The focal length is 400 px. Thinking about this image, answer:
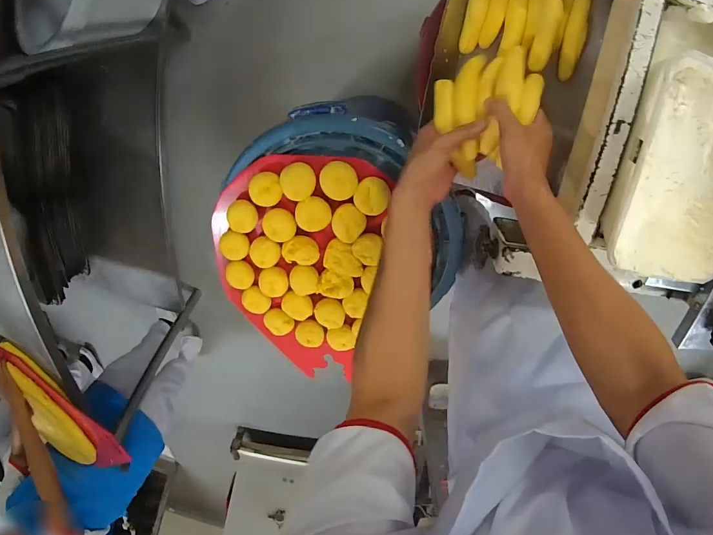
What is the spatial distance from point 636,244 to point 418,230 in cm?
27.4

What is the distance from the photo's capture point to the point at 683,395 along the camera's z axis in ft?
0.672

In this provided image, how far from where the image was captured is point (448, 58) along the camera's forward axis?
490 millimetres

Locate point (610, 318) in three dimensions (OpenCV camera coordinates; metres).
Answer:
(0.209, 0.050, 0.283)

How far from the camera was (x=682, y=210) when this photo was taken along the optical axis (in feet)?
1.213

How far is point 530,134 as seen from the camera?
1.306 ft

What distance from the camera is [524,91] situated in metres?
0.407

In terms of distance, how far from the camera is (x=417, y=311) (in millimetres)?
445

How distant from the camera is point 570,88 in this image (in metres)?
0.525

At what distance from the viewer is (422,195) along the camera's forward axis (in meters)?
0.451

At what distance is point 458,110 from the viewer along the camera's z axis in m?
0.441

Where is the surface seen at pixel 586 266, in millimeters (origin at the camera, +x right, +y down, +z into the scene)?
(203, 4, 312)

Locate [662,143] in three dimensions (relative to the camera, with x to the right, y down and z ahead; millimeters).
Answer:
(348, -138, 340)
